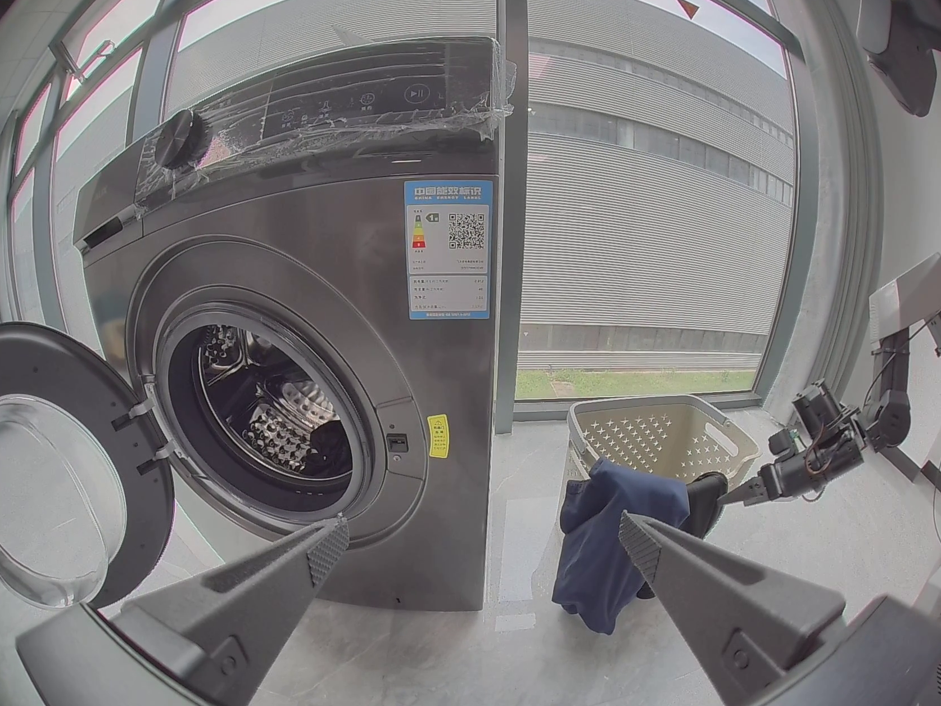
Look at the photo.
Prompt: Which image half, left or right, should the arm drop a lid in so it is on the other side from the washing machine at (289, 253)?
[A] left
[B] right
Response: B

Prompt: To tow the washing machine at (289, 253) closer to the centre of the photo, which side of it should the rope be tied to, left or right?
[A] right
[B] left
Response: A

